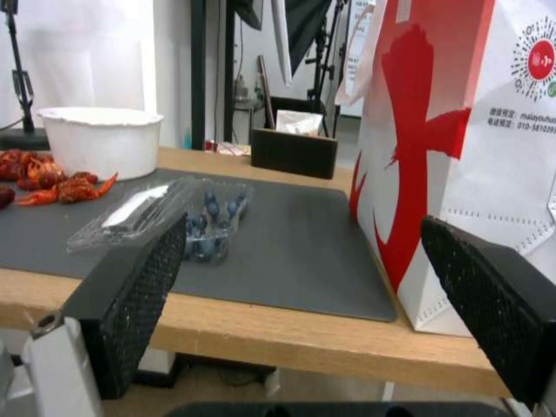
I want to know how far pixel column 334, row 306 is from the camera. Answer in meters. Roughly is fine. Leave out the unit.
0.28

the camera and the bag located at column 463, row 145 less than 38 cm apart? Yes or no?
yes

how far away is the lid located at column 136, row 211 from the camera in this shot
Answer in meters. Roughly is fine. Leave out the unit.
0.37

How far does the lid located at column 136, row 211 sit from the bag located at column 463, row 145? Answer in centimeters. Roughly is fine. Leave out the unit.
37

